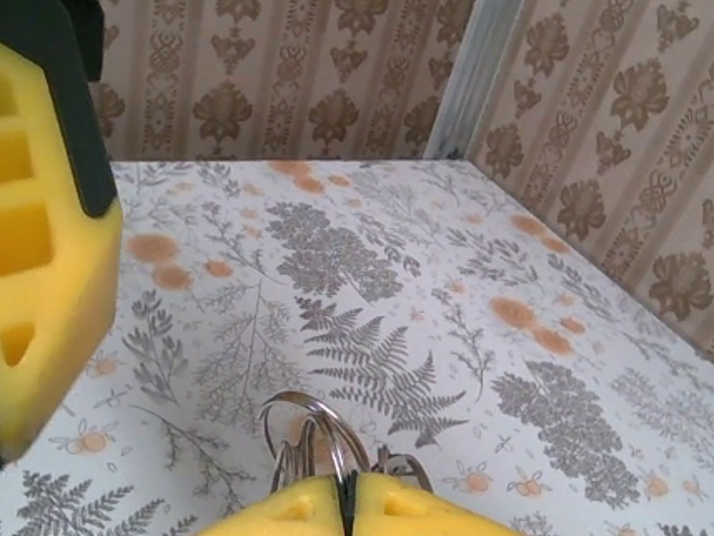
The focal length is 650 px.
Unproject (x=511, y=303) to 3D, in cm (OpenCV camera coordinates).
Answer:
(13.5, 3.1, 57.5)

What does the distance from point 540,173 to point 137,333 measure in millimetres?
534

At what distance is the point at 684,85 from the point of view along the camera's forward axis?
62.4 centimetres

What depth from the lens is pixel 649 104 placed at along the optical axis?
65.7cm

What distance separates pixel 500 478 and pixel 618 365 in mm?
190

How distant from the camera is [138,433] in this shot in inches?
14.28

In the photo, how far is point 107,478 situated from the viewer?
335mm

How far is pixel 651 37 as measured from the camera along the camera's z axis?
25.50 inches

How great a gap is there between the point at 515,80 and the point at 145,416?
623 millimetres

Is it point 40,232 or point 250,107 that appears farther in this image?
point 250,107

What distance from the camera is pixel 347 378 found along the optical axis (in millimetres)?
444

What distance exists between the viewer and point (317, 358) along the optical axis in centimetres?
45.2

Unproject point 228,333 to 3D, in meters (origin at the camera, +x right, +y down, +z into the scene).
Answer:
(-0.089, 0.046, 0.450)

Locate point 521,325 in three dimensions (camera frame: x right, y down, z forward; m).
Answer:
(0.138, 0.048, 0.551)

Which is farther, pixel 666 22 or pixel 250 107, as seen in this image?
pixel 250 107

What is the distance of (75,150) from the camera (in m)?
0.101

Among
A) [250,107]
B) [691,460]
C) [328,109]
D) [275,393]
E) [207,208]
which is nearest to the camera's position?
[275,393]

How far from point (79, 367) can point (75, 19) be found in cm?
8.2

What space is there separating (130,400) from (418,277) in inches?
10.93

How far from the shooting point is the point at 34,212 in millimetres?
97

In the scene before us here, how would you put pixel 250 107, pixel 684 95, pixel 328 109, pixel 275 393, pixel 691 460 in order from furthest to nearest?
pixel 328 109 → pixel 250 107 → pixel 684 95 → pixel 691 460 → pixel 275 393

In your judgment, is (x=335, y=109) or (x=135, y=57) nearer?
(x=135, y=57)

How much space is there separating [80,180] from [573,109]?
0.717m
